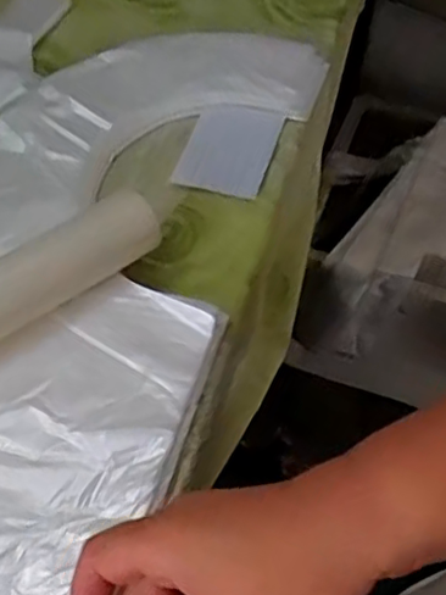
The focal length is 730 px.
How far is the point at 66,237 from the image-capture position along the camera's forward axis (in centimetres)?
42.8

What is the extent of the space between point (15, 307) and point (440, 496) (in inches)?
9.97

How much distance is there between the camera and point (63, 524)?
13.87 inches

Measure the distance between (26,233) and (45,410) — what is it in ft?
0.42

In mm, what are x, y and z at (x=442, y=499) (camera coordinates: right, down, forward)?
(85, 79, 279)

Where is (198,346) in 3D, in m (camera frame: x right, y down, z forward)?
(-0.015, 0.029, 0.409)

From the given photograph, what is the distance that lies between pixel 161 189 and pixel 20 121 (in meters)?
0.11

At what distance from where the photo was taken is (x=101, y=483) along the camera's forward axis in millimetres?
366

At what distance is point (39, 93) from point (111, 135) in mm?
63

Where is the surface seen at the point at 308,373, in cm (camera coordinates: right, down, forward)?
(13.6, 12.7, 117.9)

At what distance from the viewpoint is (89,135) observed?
512 millimetres

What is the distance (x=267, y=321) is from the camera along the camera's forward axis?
2.009 ft

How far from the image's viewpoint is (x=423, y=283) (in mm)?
971

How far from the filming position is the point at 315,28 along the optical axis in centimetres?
59.7

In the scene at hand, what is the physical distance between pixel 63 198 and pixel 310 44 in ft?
0.74

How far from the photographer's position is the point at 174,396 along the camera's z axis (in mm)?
393

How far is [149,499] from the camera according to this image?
36.0cm
